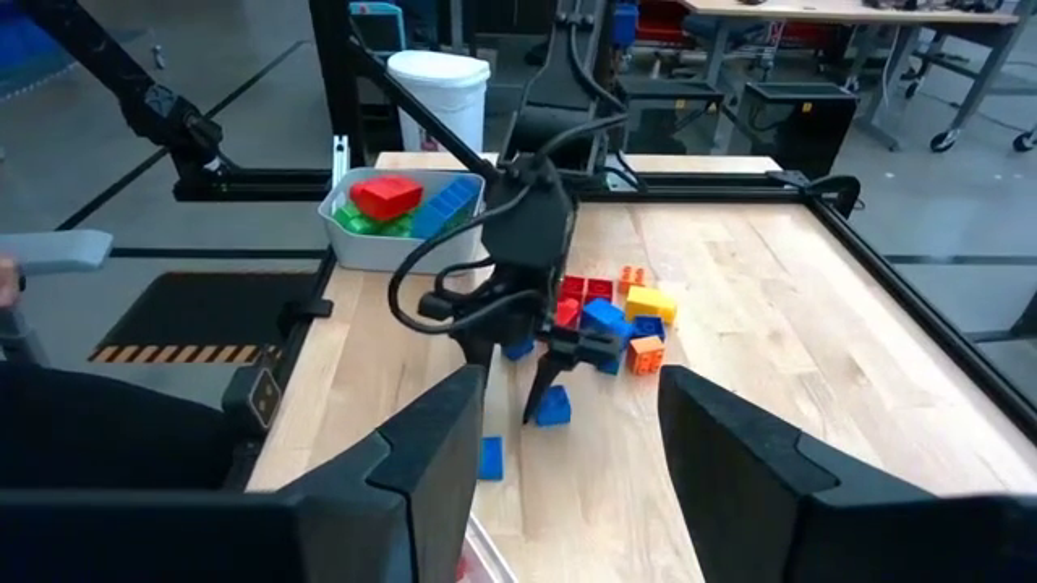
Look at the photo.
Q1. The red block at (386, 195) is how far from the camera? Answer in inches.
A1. 25.9

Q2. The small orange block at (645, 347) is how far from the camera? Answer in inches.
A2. 21.4

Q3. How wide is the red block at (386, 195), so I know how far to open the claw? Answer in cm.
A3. 8.7

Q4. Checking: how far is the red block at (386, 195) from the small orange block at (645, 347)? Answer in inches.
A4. 14.4

